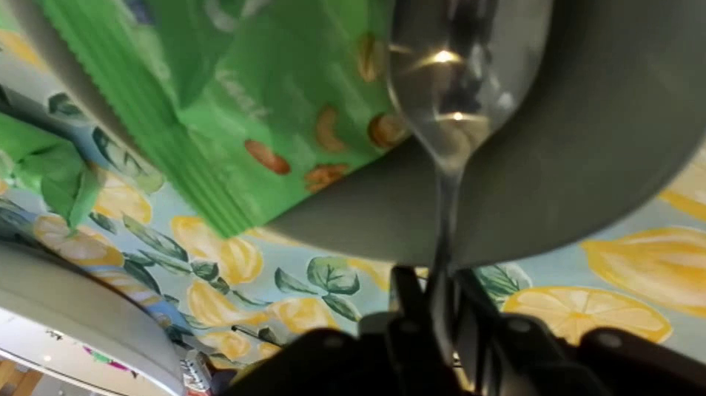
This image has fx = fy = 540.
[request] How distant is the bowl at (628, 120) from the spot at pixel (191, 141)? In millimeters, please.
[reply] 110 mm
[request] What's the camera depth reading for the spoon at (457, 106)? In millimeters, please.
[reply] 135 mm
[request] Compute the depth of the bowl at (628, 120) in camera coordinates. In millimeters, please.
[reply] 114 mm
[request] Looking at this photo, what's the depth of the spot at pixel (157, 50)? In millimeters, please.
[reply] 129 mm
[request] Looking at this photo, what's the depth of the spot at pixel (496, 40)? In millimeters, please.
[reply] 128 mm
